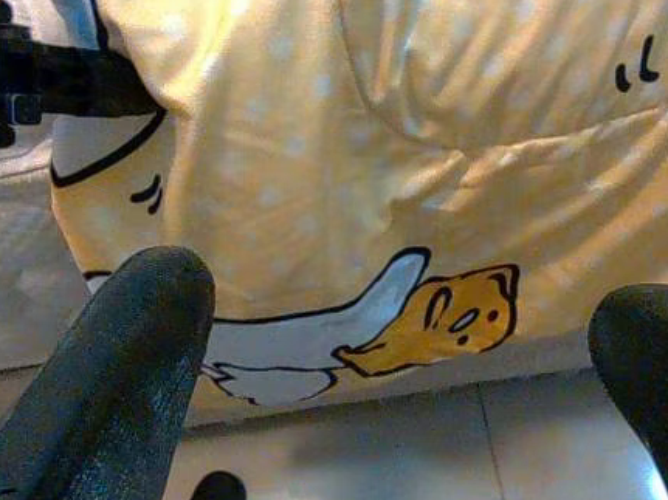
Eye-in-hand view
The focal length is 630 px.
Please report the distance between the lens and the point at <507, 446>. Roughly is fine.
70cm
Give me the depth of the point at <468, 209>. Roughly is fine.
35cm
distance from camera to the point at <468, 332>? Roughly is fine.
45cm
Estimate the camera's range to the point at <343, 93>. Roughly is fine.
28cm
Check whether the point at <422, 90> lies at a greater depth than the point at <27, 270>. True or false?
false
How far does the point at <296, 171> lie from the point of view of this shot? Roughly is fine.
28cm
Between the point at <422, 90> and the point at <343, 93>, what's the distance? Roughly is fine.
4cm
